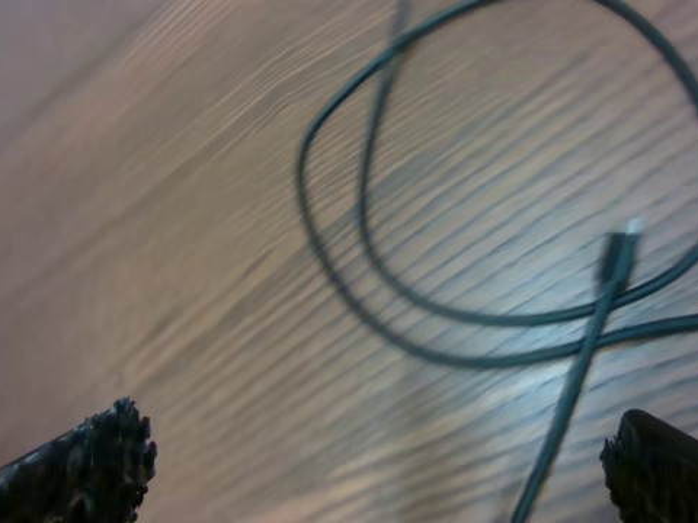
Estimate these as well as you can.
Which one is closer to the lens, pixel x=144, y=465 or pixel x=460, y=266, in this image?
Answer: Pixel x=144, y=465.
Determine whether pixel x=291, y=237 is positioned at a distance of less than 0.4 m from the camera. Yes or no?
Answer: Yes.
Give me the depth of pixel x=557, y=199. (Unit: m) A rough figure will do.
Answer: About 0.20 m.
